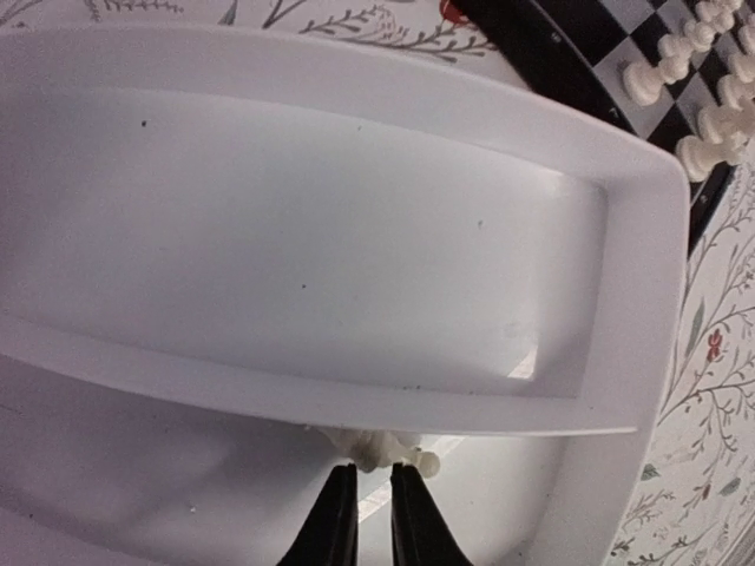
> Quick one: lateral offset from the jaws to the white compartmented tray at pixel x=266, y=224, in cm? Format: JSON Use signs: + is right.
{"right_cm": -3.0}
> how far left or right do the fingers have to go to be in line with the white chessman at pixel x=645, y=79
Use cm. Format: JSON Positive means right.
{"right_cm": 9.3}
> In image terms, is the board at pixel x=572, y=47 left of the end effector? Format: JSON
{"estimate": false}
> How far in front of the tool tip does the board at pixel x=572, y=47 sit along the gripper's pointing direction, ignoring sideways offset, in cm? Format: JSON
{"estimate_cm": 6.8}
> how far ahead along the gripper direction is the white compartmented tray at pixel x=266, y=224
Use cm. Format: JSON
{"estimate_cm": 4.0}
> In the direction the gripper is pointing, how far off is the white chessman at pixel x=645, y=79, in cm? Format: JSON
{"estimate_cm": 6.2}
